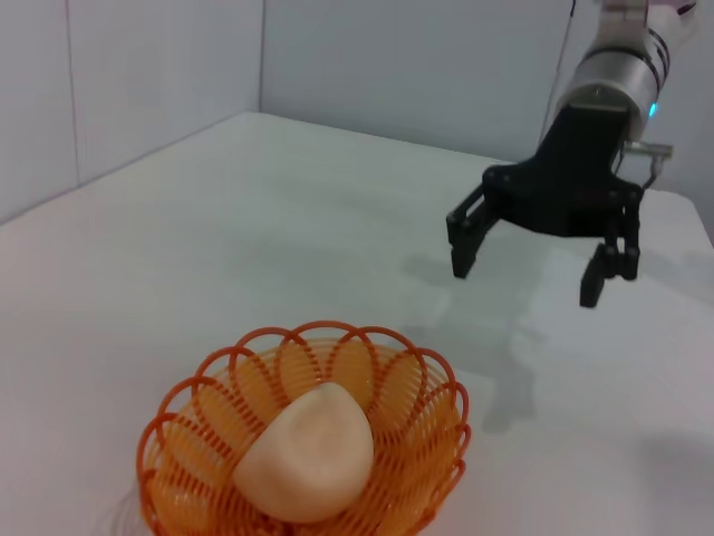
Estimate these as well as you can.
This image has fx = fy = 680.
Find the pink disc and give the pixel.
Pink disc not visible.

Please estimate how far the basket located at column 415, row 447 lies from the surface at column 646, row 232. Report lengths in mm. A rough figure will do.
Roughly 432 mm.

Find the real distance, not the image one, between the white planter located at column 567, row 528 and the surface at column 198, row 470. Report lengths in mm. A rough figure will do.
White planter not visible.

